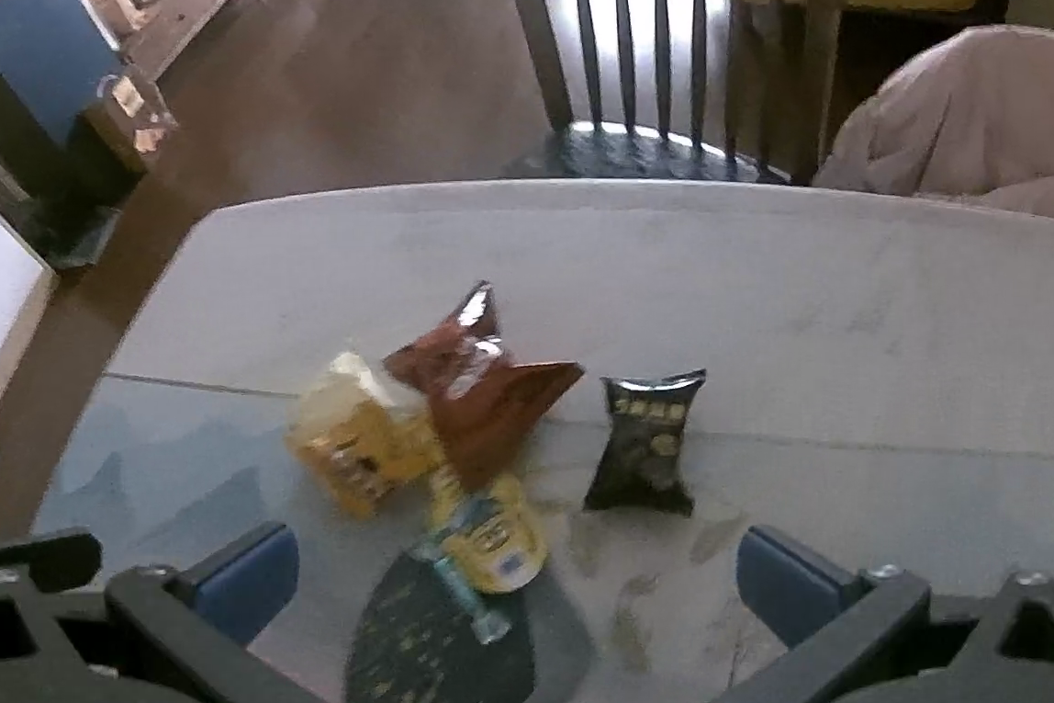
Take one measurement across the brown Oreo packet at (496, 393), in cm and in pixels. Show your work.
Actual size: about 7.6 cm
Edge pixels: (440, 323), (528, 434)
Size in the image = sqrt((528 - 440)^2 + (434 - 323)^2) = 142 px
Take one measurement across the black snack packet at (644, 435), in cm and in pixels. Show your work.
Actual size: about 6.4 cm
Edge pixels: (638, 507), (650, 381)
Size in the image = sqrt((650 - 638)^2 + (507 - 381)^2) = 127 px
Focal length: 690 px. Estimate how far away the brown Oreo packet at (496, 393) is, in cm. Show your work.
Depth = focal length * actual size / size in the image = 690 * 7.6 / 142 = 36.9 cm
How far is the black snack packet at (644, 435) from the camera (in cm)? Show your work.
Depth = focal length * actual size / size in the image = 690 * 6.4 / 127 = 34.8 cm
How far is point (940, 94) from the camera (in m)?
0.509
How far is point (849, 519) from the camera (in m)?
0.316
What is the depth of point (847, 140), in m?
0.674
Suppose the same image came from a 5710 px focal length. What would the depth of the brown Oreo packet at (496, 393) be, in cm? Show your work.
Depth = focal length * actual size / size in the image = 5710 * 7.6 / 142 = 305.6 cm
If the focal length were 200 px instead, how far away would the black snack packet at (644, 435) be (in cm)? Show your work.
Depth = focal length * actual size / size in the image = 200 * 6.4 / 127 = 10.1 cm
